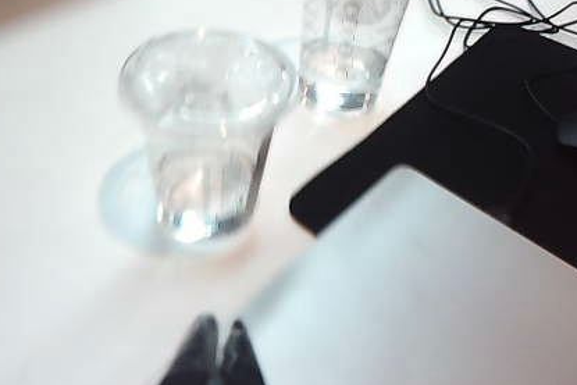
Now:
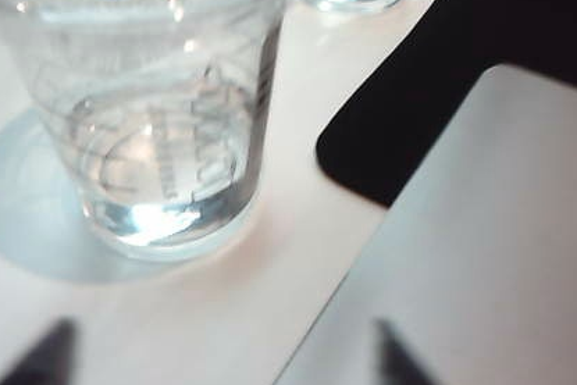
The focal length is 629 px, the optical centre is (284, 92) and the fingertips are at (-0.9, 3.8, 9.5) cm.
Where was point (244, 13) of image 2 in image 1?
[253, 130]
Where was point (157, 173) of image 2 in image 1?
[200, 201]
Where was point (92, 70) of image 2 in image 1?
[178, 143]
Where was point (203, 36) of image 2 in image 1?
[232, 140]
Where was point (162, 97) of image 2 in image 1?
[209, 160]
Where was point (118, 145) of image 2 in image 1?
[182, 180]
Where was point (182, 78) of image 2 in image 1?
[220, 152]
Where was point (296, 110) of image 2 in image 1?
[284, 176]
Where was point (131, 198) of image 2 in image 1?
[183, 210]
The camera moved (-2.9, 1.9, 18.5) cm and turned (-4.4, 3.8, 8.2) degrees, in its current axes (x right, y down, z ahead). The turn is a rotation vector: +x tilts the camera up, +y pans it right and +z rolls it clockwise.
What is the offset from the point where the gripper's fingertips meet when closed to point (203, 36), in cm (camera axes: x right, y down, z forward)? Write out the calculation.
Same point in image 1: (232, 140)
Lens distortion: small
With the camera's turn undone = (232, 140) rotated by (4.4, -3.8, -8.2) degrees = (194, 102)
Shift in y = 102 - 36 = 66 px
Pixels from centre = 102 - 92 = 10 px
Depth = (focal length * move down - pixels from centre * move ahead) / shift = (629 * 1.9 - 10 * 18.5) / 66 = (1195.1 - 185) / 66 = 1010.1 / 66 = 15.3 cm
Right of the camera = (x - centre x) * depth / focal length = (203 - 284) * 15.3 / 629 = -2.0 cm
Down from the camera = (y - centre y) * depth / focal length = (36 - 92) * 15.3 / 629 = -1.4 cm
Offset = (right, down, depth) - fingertips = (-2.0, -1.4, 15.3) - (-0.9, 3.8, 9.5) = (-1.1, -5.2, 5.8) cm
Between the fingers? no
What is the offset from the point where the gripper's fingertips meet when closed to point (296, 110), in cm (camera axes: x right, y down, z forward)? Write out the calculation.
Same point in image 1: (284, 176)
Lens distortion: small
With the camera's turn undone = (284, 176) rotated by (4.4, -3.8, -8.2) degrees = (251, 130)
Shift in x = 251 - 296 = -45 px
Pixels from centre = 251 - 284 = -33 px
Depth = (focal length * move right - pixels from centre * move ahead) / shift = (629 * (-2.9) - (-33) * 18.5) / (-45) = (-1824.1 - (-610.5)) / (-45) = -1213.6 / (-45) = 27.0 cm
Right of the camera = (x - centre x) * depth / focal length = (296 - 284) * 27.0 / 629 = 0.5 cm
Down from the camera = (y - centre y) * depth / focal length = (110 - 92) * 27.0 / 629 = 0.8 cm
Offset = (right, down, depth) - fingertips = (0.5, 0.8, 27.0) - (-0.9, 3.8, 9.5) = (1.4, -3.0, 17.5) cm
Between the fingers? no
